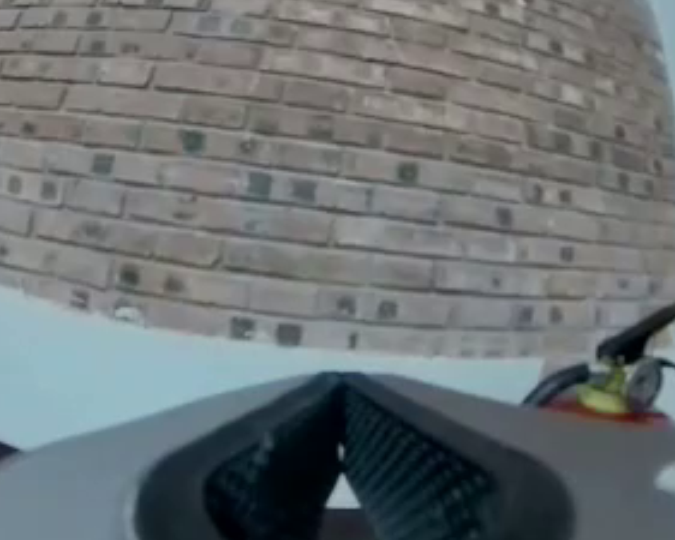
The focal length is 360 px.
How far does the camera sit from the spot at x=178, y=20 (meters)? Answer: 0.522 m.
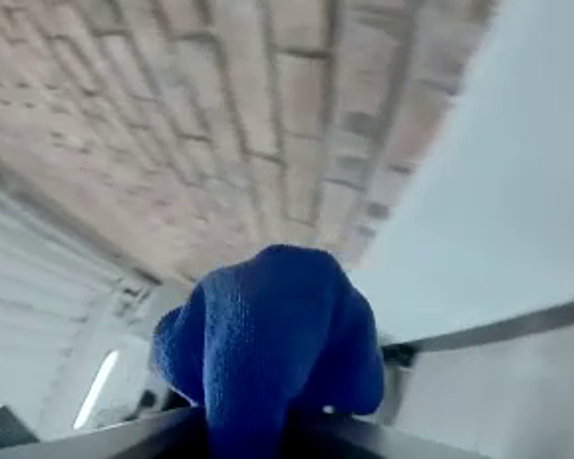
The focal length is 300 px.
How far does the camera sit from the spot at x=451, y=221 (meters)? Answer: 0.369 m.
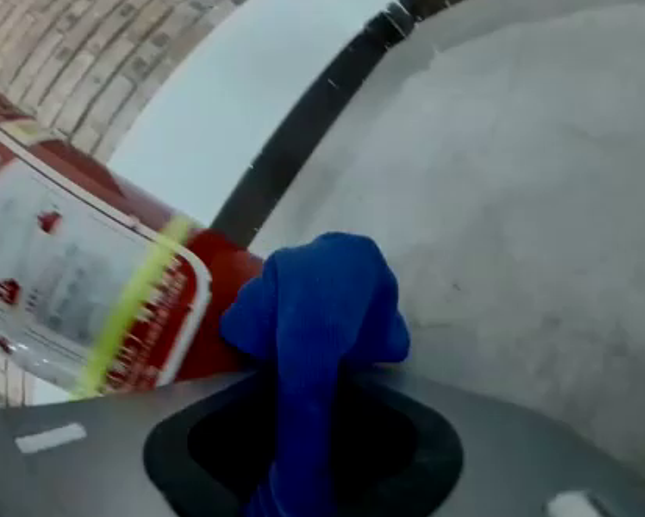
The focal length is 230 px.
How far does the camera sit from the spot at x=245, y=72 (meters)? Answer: 0.381 m.
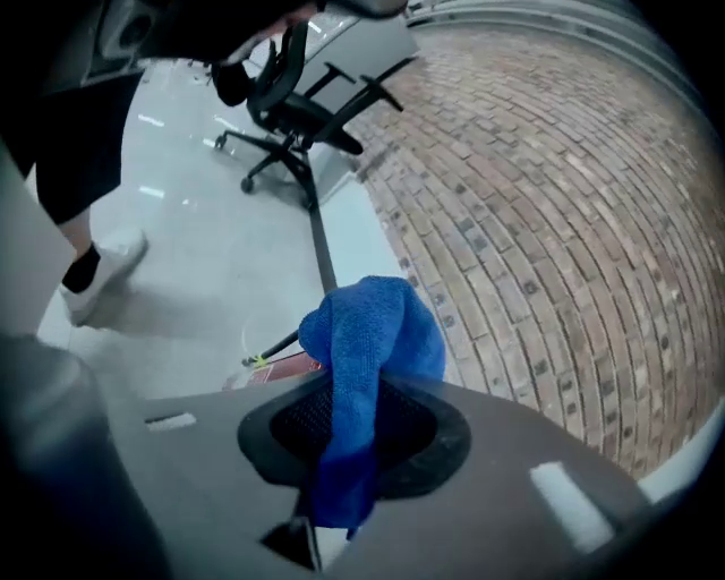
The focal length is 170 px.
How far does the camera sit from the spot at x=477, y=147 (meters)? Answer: 0.443 m.
